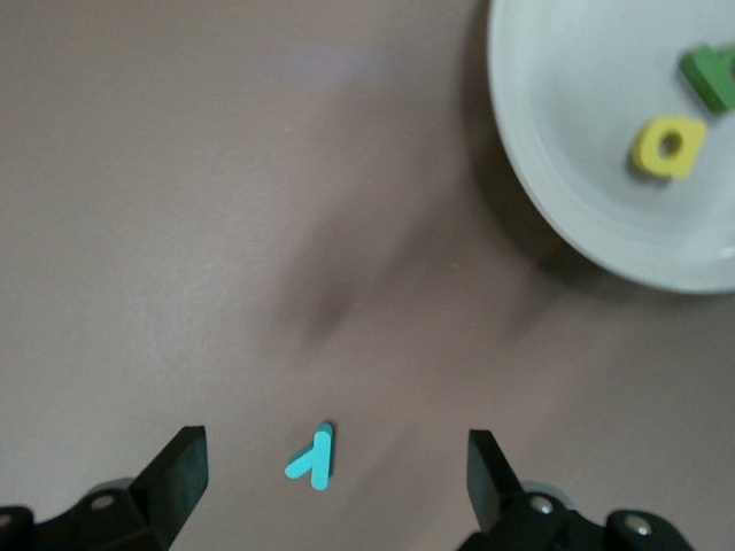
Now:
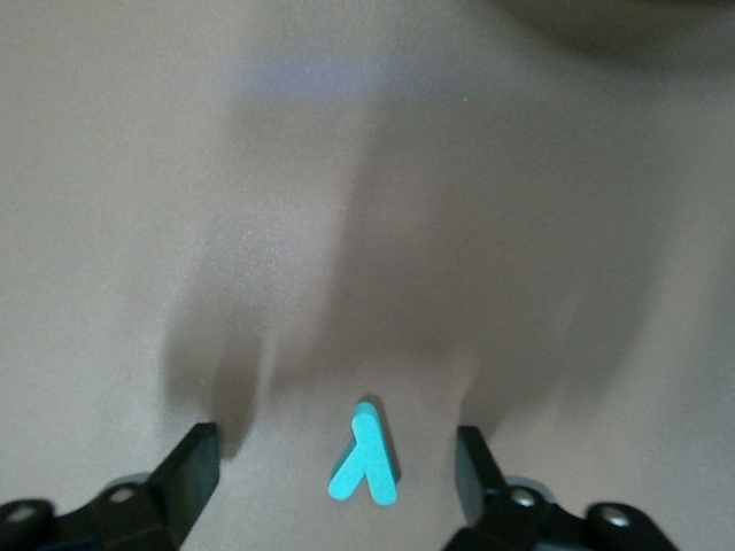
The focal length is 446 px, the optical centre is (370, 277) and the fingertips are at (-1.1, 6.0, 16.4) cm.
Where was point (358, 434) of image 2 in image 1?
[316, 442]
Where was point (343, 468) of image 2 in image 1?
[299, 460]
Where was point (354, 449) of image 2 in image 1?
[310, 450]
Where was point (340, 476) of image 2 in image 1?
[295, 464]
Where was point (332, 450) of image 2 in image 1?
[294, 445]
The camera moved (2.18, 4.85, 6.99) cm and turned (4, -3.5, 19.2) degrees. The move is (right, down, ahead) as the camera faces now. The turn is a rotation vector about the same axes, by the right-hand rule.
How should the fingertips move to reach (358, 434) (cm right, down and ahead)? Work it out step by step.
Match in image 1: (316, 442)
Lens distortion: small
Without the rotation = (316, 442) rotated by (-4, 3.5, -19.2) degrees = (406, 482)
Disparity in x = 406 - 358 = 48 px
Pixels from centre = 406 - 370 = 36 px
Depth = (focal length × move right - pixels from centre × move ahead) / disparity = (446 × 2.18 - 36 × 6.99) / 48 = (972.28 - 251.64) / 48 = 720.64 / 48 = 15.0 cm
Right of the camera = (x - centre x) × depth / focal length = (358 - 370) × 15.0 / 446 = -0.4 cm
Down from the camera = (y - centre y) × depth / focal length = (434 - 277) × 15.0 / 446 = 5.3 cm
From the fingertips = (right, down, depth) - fingertips = (-0.4, 5.3, 15.0) - (-1.1, 6.0, 16.4) = (0.7, -0.7, -1.4) cm
Between the fingers? yes
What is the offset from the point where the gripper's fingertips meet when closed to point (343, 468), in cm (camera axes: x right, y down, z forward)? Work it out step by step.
Match in image 1: (299, 460)
Lens distortion: small
Without the rotation = (299, 460) rotated by (-4, 3.5, -19.2) degrees = (395, 505)
Disparity in x = 395 - 343 = 52 px
Pixels from centre = 395 - 370 = 25 px
Depth = (focal length × move right - pixels from centre × move ahead) / disparity = (446 × 2.18 - 25 × 6.99) / 52 = (972.28 - 174.75) / 52 = 797.53 / 52 = 15.3 cm
Right of the camera = (x - centre x) × depth / focal length = (343 - 370) × 15.3 / 446 = -0.9 cm
Down from the camera = (y - centre y) × depth / focal length = (468 - 277) × 15.3 / 446 = 6.6 cm
From the fingertips = (right, down, depth) - fingertips = (-0.9, 6.6, 15.3) - (-1.1, 6.0, 16.4) = (0.2, 0.6, -1.1) cm
Between the fingers? yes
